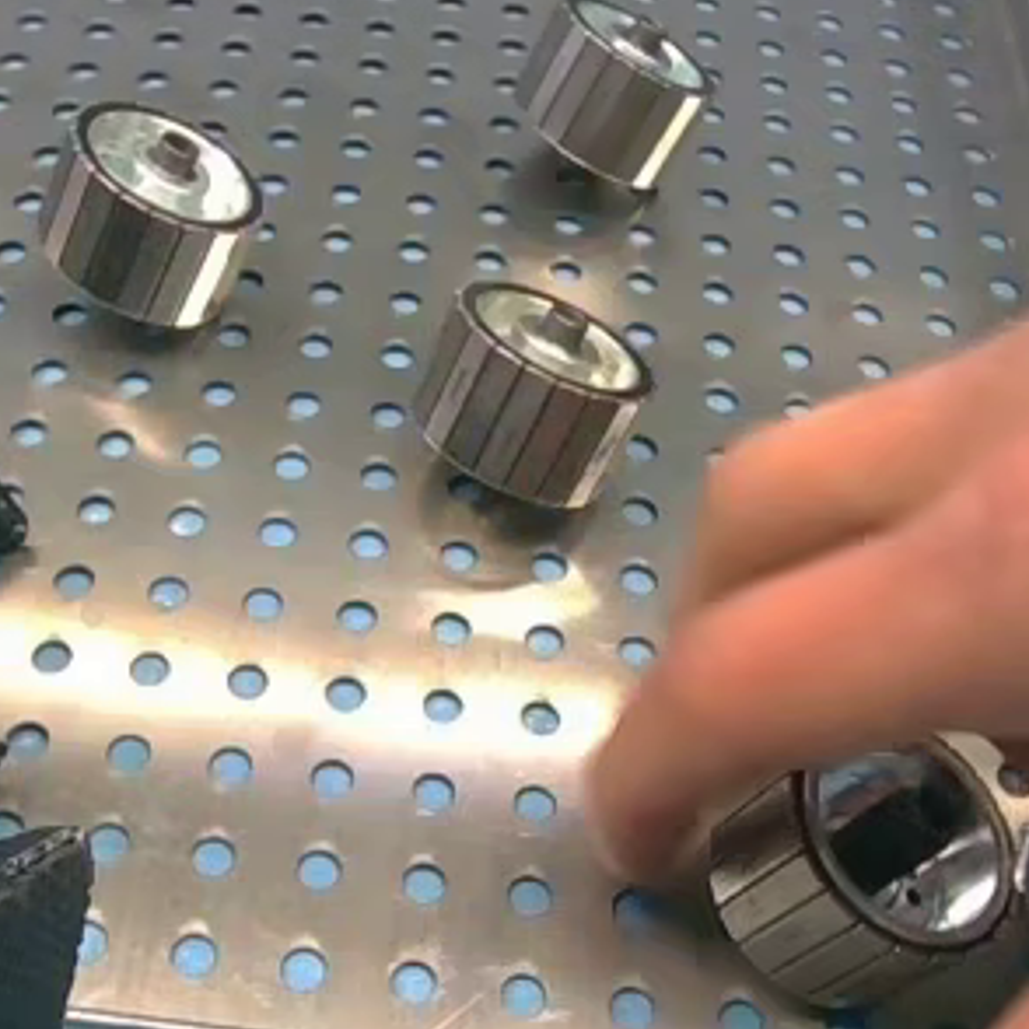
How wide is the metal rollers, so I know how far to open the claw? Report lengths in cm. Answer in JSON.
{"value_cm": 3.4}

